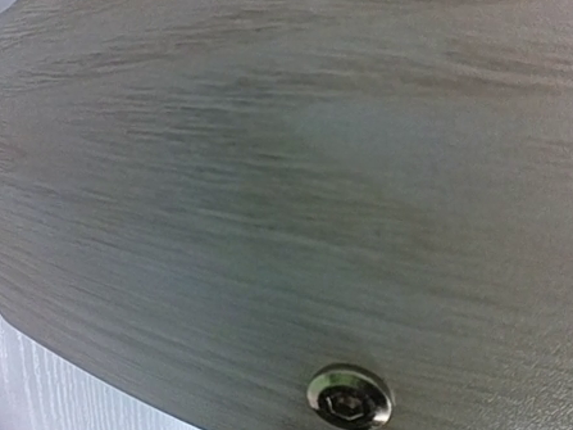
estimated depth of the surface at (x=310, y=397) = 0.061 m
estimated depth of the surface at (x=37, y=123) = 0.068 m
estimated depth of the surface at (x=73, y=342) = 0.086 m
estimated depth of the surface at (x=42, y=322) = 0.090 m
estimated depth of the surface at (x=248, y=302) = 0.060 m
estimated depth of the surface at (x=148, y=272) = 0.067 m
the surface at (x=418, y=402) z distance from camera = 0.055 m
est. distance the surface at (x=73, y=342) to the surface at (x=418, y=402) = 0.072 m
